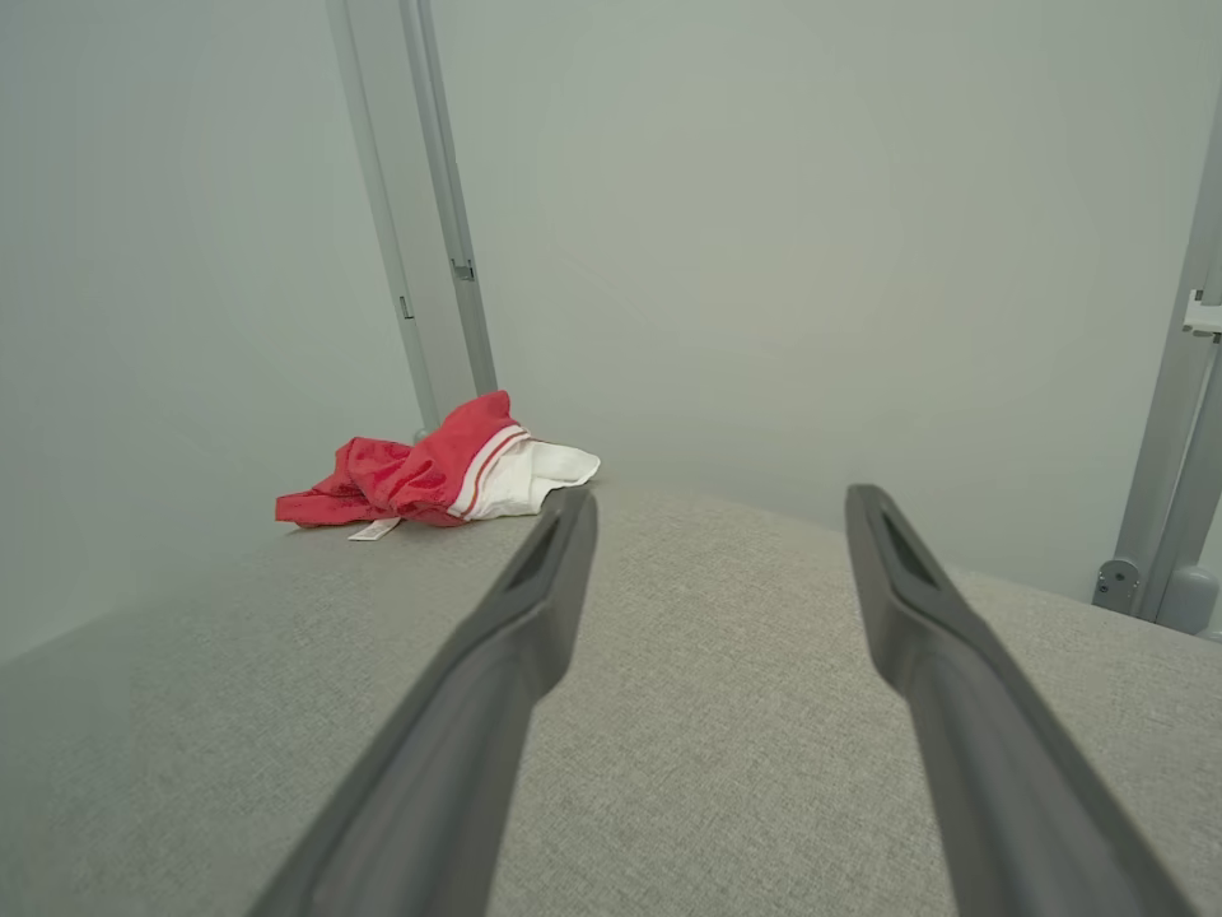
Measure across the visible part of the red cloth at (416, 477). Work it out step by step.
Physical size ≈ 17.0 cm
Edges: (287, 521), (500, 450)
Size in pixels = sqrt((500 - 287)^2 + (521 - 450)^2) = 225 px
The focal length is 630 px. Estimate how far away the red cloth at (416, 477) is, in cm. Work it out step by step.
Distance from the camera = focal length * physical size / size in pixels = 630 * 17.0 / 225 = 47.6 cm
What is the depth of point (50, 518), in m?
0.632
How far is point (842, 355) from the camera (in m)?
0.665
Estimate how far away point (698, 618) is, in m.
0.337
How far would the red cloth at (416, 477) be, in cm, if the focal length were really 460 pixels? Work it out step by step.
Distance from the camera = focal length * physical size / size in pixels = 460 * 17.0 / 225 = 34.8 cm
